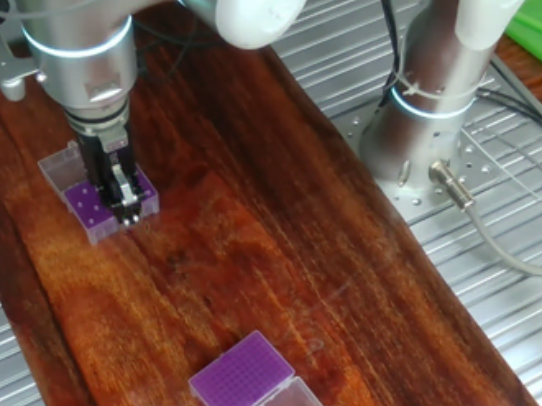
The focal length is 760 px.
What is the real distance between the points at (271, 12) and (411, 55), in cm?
44.6
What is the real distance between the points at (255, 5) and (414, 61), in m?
0.47
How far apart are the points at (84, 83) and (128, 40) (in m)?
0.06
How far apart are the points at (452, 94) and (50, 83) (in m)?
0.57
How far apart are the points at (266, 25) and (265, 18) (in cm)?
0.9
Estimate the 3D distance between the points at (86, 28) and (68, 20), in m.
0.02
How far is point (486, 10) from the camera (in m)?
0.90
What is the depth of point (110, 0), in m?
0.65
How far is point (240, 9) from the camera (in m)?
0.61
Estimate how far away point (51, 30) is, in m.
0.66
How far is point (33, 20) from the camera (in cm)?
65.4
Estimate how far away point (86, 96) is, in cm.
72.7
